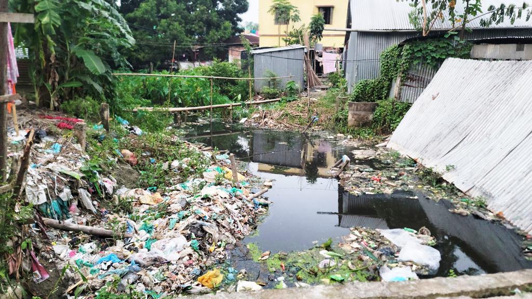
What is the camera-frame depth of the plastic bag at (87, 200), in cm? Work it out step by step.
Opposite edges: (83, 188), (92, 212)
Physical size parallel to the image plane ≈ 33.1 cm
Size in the image = √((92 − 83)² + (212 − 188)²) = 26 px
Focal length ≈ 380 px
Distance from the camera = focal length × physical size / size in the image = 380 × 33.1 / 26 = 483.8 cm
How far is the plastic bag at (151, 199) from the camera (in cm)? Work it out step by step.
Opposite edges: (139, 201), (162, 197)
Physical size parallel to the image plane ≈ 35.2 cm
Size in the image = √((162 − 139)² + (201 − 197)²) = 23 px
Distance from the camera = focal length × physical size / size in the image = 380 × 35.2 / 23 = 581.6 cm
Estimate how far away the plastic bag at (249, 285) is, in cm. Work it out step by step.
Opposite edges: (236, 286), (262, 286)
Physical size parallel to the image plane ≈ 25.2 cm
Size in the image = 262 − 236 = 26 px
Distance from the camera = focal length × physical size / size in the image = 380 × 25.2 / 26 = 368.3 cm
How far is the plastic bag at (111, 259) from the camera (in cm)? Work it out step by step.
Opposite edges: (95, 263), (122, 261)
Physical size parallel to the image plane ≈ 27.5 cm
Size in the image = √((122 − 95)² + (263 − 261)²) = 27 px
Distance from the camera = focal length × physical size / size in the image = 380 × 27.5 / 27 = 387.0 cm
